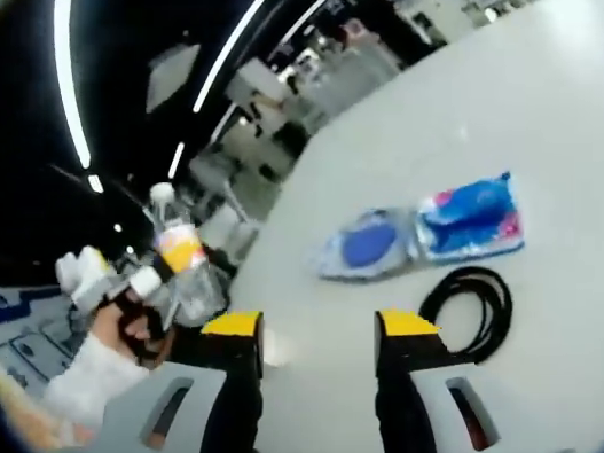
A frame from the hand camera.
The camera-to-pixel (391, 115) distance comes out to 61.2 cm.
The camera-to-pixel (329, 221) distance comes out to 54.1 cm.
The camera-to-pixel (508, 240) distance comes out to 19.3 cm.
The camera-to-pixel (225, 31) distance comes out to 288.7 cm.
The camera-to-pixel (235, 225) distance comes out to 215.0 cm.
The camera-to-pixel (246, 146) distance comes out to 448.1 cm.
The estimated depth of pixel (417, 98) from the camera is 54.6 cm.
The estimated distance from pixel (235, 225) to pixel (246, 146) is 283.8 cm.
